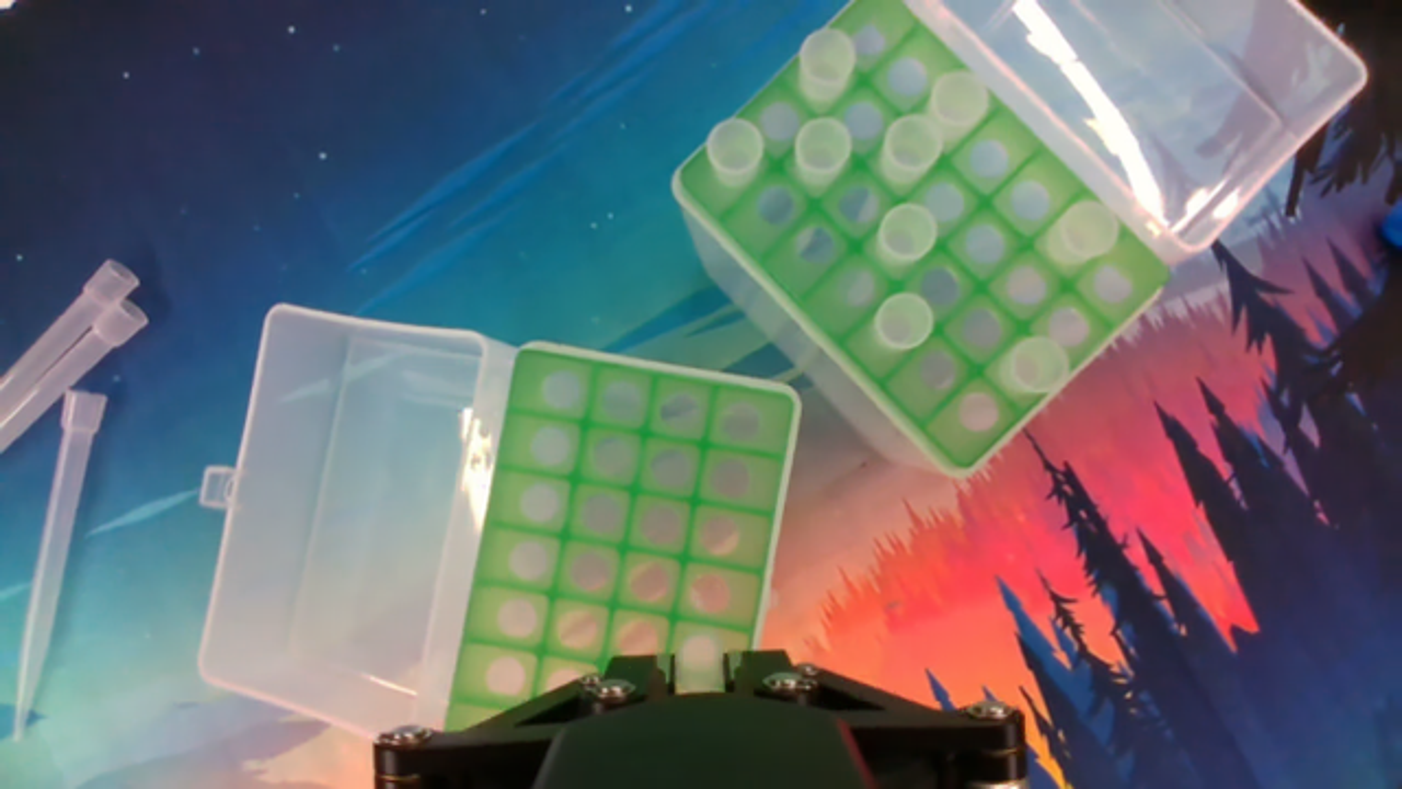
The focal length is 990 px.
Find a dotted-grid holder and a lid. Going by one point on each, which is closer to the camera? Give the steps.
Dotted-grid holder: at (645, 452), depth ≈ 28.8 cm
Lid: at (353, 494), depth ≈ 42.3 cm
Compare the depths: 28.8 < 42.3
Closer to the camera: dotted-grid holder
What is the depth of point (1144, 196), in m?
0.418
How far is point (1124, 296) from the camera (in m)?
0.285
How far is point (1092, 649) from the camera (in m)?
0.413
